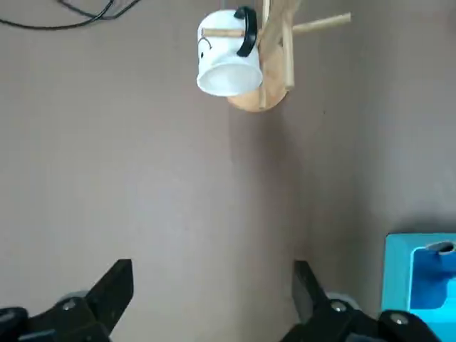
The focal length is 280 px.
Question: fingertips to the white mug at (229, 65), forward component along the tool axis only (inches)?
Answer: Approximately 9.3 inches

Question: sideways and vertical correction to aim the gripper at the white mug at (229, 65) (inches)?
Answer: 0.2 inches to the right and 6.6 inches up

